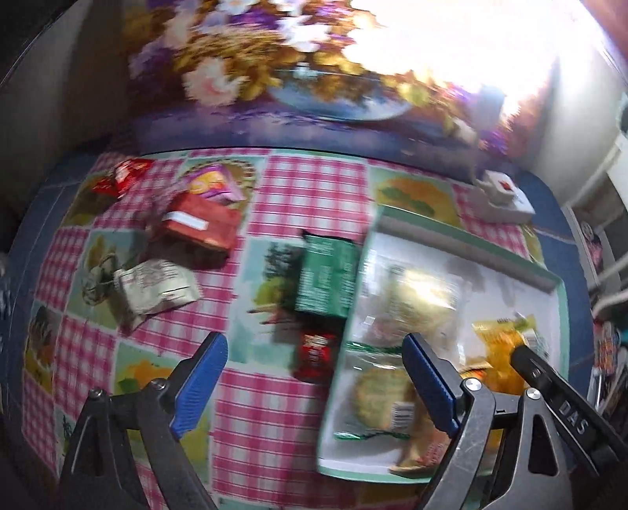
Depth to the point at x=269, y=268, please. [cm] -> ~21.8 centimetres.
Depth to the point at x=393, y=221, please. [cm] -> ~22.5 centimetres.
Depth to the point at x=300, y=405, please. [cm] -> ~17.0 centimetres.
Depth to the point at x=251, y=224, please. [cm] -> ~23.6 centimetres.
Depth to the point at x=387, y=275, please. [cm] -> ~18.9 centimetres.
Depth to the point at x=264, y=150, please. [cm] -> ~28.6 centimetres.
